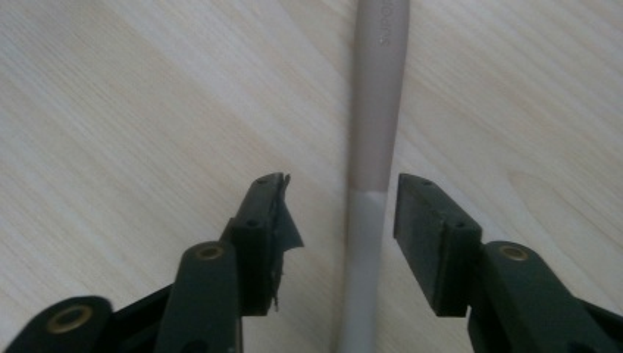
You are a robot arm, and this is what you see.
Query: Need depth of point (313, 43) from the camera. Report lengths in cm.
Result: It's roughly 15.2 cm from the lens.
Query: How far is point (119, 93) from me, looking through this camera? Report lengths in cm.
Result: Its depth is about 14.9 cm.
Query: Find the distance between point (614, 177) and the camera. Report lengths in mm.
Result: Looks like 143 mm.
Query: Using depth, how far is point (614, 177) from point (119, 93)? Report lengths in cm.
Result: approx 23.0 cm
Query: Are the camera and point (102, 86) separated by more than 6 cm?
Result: yes
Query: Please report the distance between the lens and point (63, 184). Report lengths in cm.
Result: It's 14.3 cm away.
